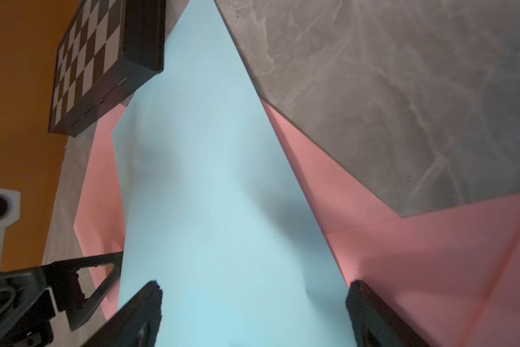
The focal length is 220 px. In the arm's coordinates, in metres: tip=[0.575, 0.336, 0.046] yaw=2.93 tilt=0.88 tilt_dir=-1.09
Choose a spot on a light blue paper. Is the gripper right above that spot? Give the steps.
Light blue paper: pixel (225, 237)
Going straight down, the gripper lands at: (291, 276)
Offset right in the image ≈ -0.051 m
Offset up in the image ≈ 0.015 m
Image right, in the arm's axes = (cos(yaw), sin(yaw)) = (cos(2.93), sin(2.93)) = (-0.978, 0.210)
Image up, in the arm's axes = (-sin(yaw), cos(yaw)) = (-0.210, -0.978)
Move = offset right × image right + offset up × image up = -0.051 × (-0.978, 0.210) + 0.015 × (-0.210, -0.978) = (0.047, -0.025) m
Goal = tip + move = (0.575, 0.336) + (0.047, -0.025) = (0.622, 0.311) m
Distance to move = √(0.047² + (-0.025)²) = 0.053 m
Lined up (within 0.02 m)? 0.053 ≥ 0.02, so no
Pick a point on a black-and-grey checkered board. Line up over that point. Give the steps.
Black-and-grey checkered board: pixel (88, 50)
Going straight down, the gripper lands at: (291, 276)
Offset right in the image ≈ -0.259 m
Offset up in the image ≈ 0.212 m
Image right, in the arm's axes = (cos(yaw), sin(yaw)) = (cos(2.93), sin(2.93)) = (-0.978, 0.210)
Image up, in the arm's axes = (-sin(yaw), cos(yaw)) = (-0.210, -0.978)
Move = offset right × image right + offset up × image up = -0.259 × (-0.978, 0.210) + 0.212 × (-0.210, -0.978) = (0.209, -0.262) m
Goal = tip + move = (0.575, 0.336) + (0.209, -0.262) = (0.784, 0.074) m
Distance to move = √(0.209² + (-0.262)²) = 0.335 m
Lined up before the move (within 0.02 m)? 0.335 ≥ 0.02, so no
